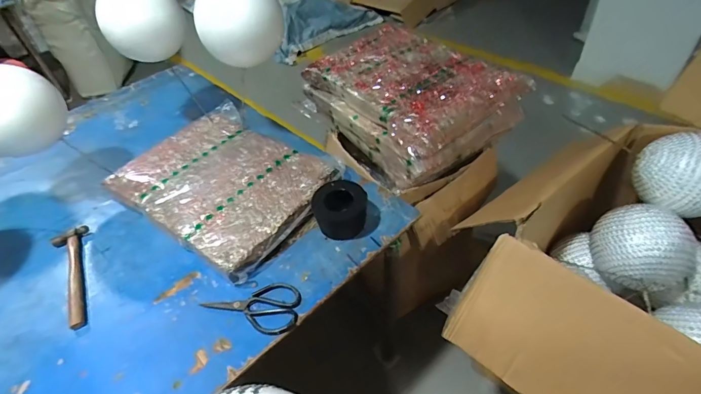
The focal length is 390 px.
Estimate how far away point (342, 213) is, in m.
0.79
